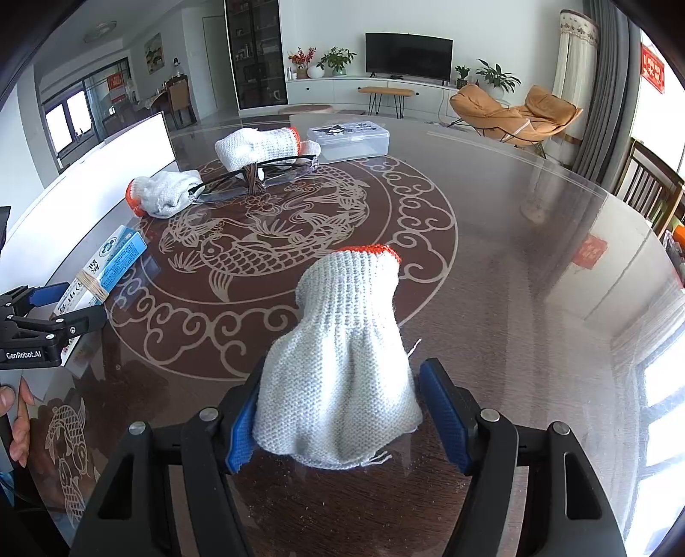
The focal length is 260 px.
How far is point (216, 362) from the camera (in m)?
0.131
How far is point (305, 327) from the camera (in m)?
0.101
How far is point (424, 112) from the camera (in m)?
2.077
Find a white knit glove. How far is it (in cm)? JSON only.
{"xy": [336, 391], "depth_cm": 8.8}
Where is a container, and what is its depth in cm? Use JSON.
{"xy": [353, 140], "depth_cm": 26.2}
